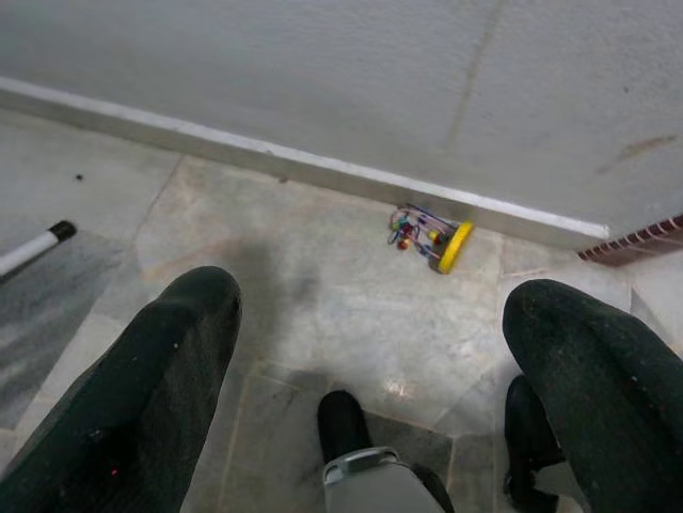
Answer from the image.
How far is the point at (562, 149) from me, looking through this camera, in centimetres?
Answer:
About 47.9 centimetres from the camera.
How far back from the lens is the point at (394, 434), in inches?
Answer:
26.2 inches from the camera.
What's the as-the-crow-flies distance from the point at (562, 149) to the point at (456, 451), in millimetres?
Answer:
My estimate is 457 millimetres.
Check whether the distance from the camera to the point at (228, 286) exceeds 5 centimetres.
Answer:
yes
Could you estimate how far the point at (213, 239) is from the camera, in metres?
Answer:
The point at (213, 239) sits about 0.726 metres away.
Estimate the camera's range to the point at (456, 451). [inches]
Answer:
About 26.0 inches from the camera.
